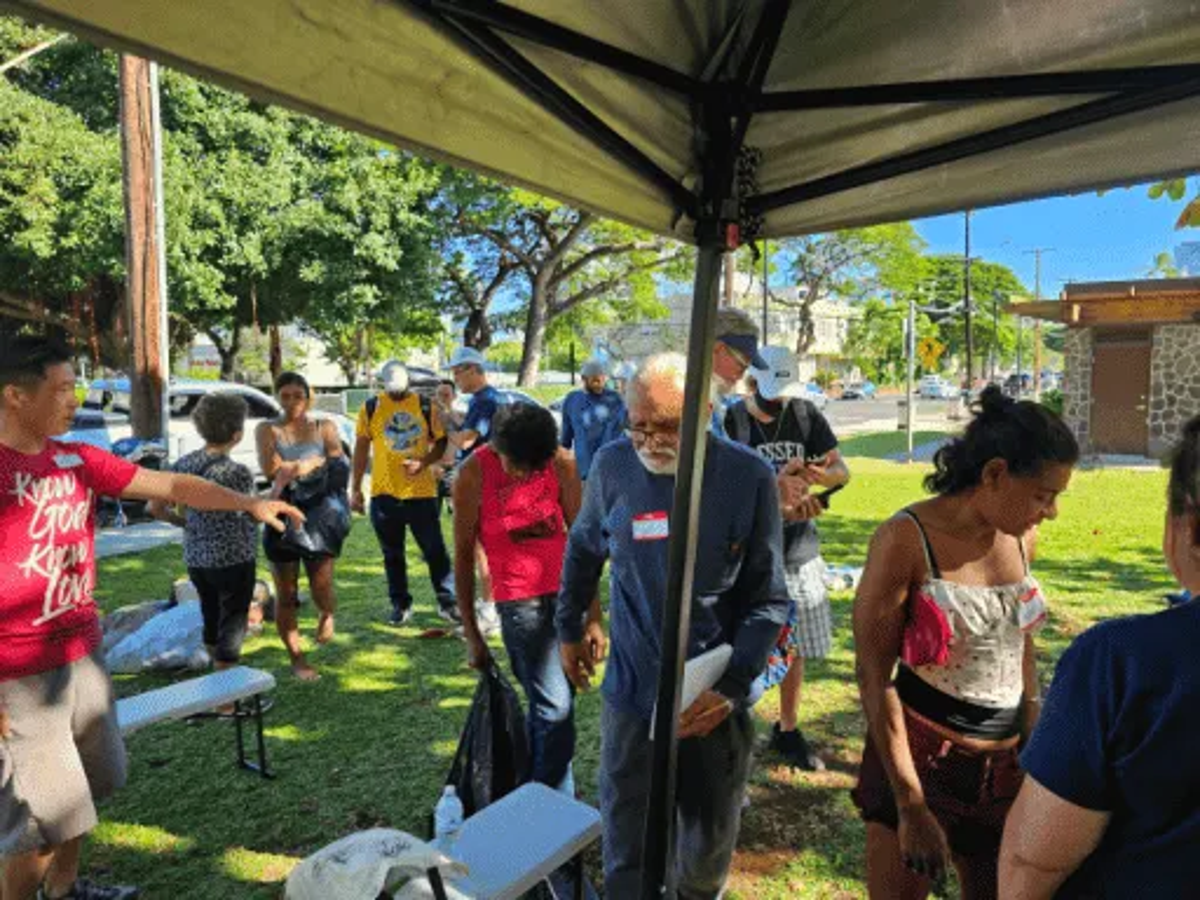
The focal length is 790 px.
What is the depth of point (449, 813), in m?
2.246
